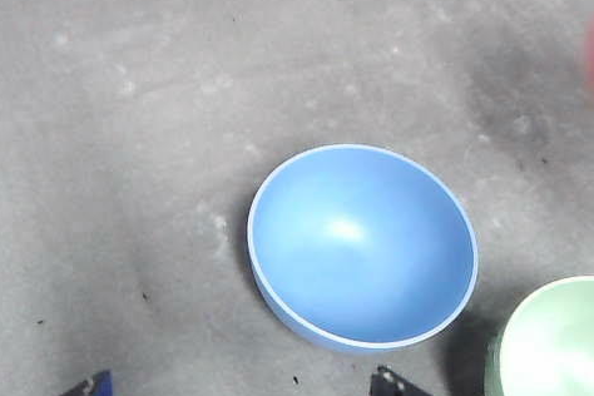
Input: Which side of the image would the matte blue bowl near 362,241 move toward on its way to the sage-green bowl near 560,366, the left or the right?
Options: right | left
Output: right
Input: The sage-green bowl near 560,366 is the goal: which vertical direction on screen gets the matte blue bowl near 362,241 there?
Options: down | up
Output: down
